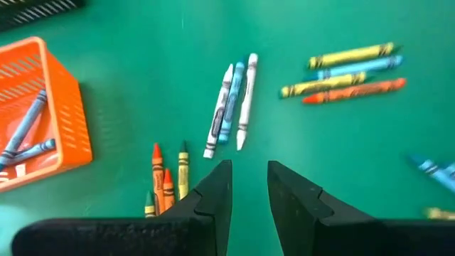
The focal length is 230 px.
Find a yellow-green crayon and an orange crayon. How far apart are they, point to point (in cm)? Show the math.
Yellow-green crayon: pixel (313, 86), depth: about 21.3 cm
Orange crayon: pixel (381, 87), depth: about 20.9 cm
Gap in the image plane: about 6.1 cm
Depth gap = 21.3 - 20.9 = 0.4 cm
Distance = sqrt(gap in the image plane^2 + depth gap^2) = sqrt(6.1^2 + 0.4^2) = 6.1 cm
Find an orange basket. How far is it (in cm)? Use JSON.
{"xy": [33, 72], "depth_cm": 21.2}
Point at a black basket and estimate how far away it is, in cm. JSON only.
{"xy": [21, 11], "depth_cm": 23.7}
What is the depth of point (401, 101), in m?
0.211
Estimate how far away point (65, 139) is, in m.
0.179
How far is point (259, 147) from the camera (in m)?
0.213
